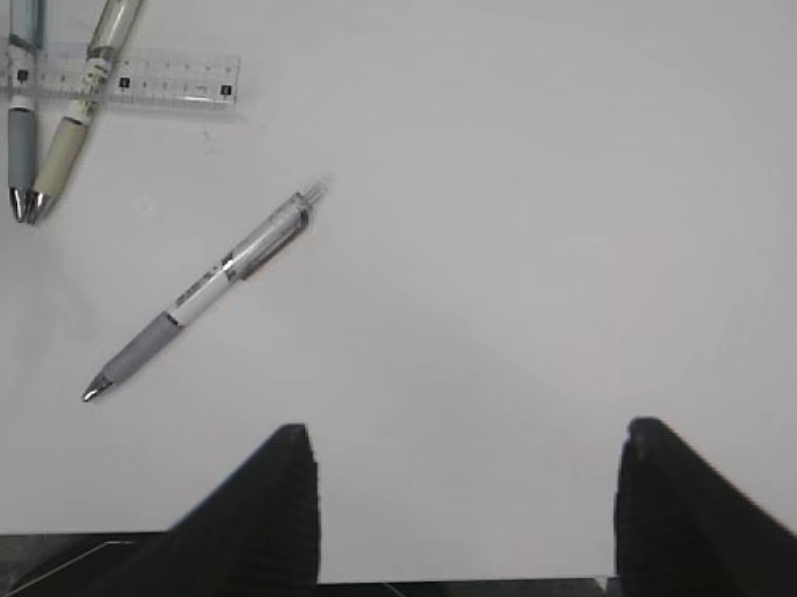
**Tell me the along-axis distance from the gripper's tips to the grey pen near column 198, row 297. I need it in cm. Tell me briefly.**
23.8cm along the approach axis.

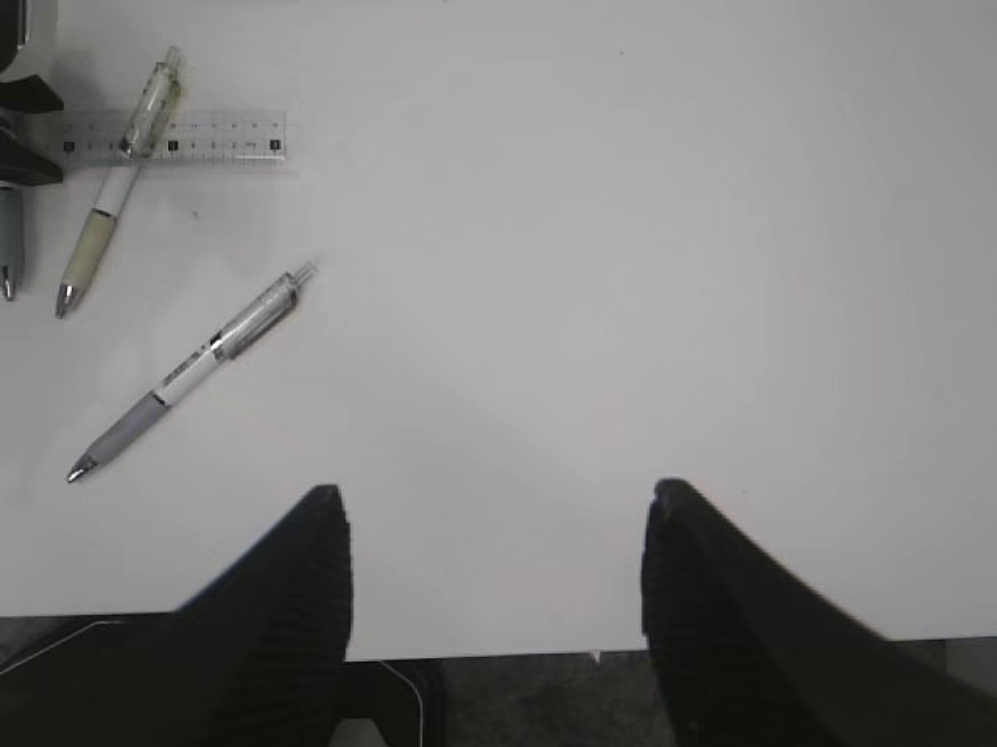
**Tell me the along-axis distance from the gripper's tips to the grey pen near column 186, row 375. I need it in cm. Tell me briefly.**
23.1cm along the approach axis.

